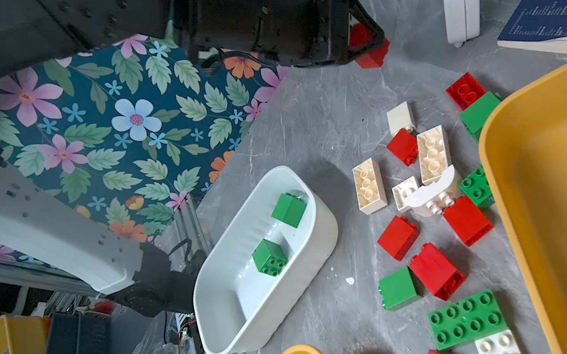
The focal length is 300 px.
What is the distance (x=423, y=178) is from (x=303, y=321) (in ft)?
0.77

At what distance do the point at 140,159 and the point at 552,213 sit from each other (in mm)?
815

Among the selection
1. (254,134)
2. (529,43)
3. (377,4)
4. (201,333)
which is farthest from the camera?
(254,134)

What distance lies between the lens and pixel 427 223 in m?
0.32

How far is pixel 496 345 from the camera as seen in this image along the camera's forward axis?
213 millimetres

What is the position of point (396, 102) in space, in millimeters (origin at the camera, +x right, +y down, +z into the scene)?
(172, -105, 435)

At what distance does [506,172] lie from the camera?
251 millimetres

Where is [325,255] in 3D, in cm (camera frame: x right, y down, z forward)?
(5.9, 10.0, 40.0)

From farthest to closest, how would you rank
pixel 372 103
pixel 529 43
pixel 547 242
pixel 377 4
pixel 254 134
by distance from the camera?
pixel 254 134 > pixel 377 4 > pixel 372 103 > pixel 529 43 > pixel 547 242

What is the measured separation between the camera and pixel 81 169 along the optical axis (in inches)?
30.63

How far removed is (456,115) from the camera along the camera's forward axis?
348 millimetres

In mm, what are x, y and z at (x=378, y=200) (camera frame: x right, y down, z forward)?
(121, 27, 362)

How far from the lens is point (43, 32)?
232 mm

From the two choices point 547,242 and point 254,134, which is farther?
point 254,134

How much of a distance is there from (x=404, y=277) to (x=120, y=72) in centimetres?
69.5

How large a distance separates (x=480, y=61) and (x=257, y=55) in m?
0.28

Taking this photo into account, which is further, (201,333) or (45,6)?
(201,333)

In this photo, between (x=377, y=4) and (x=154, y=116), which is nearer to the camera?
(x=377, y=4)

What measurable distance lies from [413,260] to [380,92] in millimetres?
282

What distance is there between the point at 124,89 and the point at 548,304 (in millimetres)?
805

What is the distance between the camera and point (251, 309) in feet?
1.59

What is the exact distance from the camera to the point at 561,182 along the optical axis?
0.23 meters

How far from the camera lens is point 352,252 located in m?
0.38
